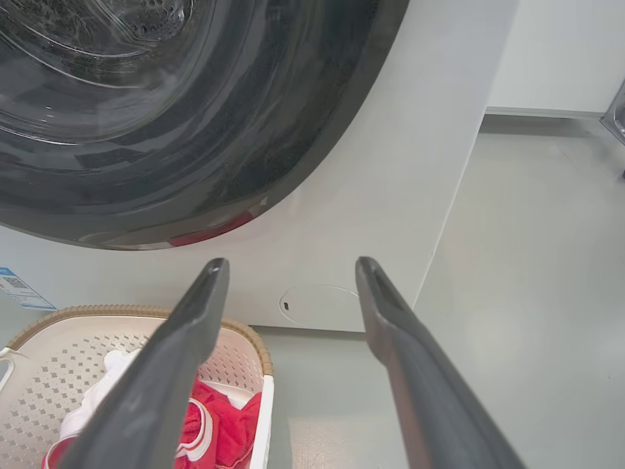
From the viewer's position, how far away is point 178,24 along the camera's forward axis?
229mm

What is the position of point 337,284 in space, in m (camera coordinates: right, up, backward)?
(0.029, -0.058, -0.371)

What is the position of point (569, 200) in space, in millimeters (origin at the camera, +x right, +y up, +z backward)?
(550, 72, -695)

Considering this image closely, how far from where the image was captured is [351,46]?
0.192 m

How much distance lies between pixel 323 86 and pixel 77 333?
372 millimetres

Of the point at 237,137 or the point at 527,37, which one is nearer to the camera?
the point at 237,137

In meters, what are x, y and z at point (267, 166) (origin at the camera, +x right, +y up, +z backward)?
(-0.035, 0.052, -0.252)

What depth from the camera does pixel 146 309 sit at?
340 mm

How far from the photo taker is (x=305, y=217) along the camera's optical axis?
1.001 feet

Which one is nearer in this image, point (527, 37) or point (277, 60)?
point (277, 60)

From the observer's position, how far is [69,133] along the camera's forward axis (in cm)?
25.8

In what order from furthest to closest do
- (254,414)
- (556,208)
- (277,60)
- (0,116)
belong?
(556,208) → (254,414) → (0,116) → (277,60)

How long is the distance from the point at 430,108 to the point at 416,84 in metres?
0.020

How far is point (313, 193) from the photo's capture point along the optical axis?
0.286m

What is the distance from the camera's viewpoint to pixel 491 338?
464 millimetres

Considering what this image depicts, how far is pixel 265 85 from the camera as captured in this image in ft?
0.715

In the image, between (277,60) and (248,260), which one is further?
(248,260)

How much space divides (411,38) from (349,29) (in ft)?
0.140

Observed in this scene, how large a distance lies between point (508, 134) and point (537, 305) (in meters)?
0.603

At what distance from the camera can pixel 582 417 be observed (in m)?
0.377

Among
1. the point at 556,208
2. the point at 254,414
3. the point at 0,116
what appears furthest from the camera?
the point at 556,208

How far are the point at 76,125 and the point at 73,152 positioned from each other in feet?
0.070

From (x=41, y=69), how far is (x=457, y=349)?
558 millimetres
